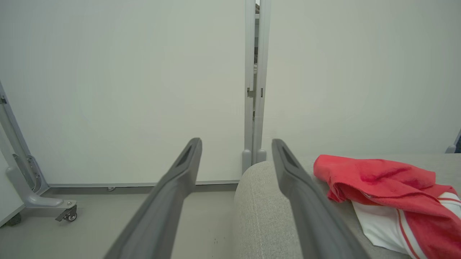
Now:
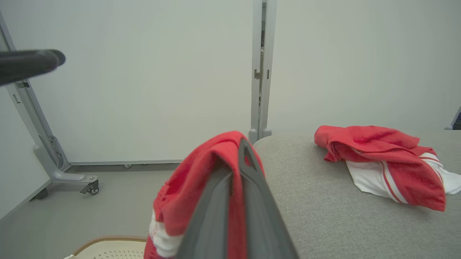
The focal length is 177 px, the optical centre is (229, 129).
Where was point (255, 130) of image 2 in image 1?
[248, 151]
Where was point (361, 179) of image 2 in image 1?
[372, 228]
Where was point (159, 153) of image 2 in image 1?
[144, 175]
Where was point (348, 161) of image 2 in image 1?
[354, 202]
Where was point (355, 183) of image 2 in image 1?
[364, 233]
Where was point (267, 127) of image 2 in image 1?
[262, 148]
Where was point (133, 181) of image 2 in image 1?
[116, 206]
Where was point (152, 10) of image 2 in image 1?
[139, 25]
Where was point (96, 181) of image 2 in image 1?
[74, 207]
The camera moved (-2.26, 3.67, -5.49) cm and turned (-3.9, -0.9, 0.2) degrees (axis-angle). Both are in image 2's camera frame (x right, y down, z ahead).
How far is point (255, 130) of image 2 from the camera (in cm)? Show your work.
Match in image 1: (248, 151)
Lens distortion: small
Without the rotation = (248, 151) rotated by (3.9, 0.9, -0.2) degrees = (251, 139)
Disparity in y = 139 - 130 = 9 px, too small to triangulate
Depth by eye ≈ 81.9 cm
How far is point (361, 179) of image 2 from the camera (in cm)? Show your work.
Match in image 1: (372, 228)
Lens distortion: too large to triangulate
Depth by eye ≈ 30.3 cm
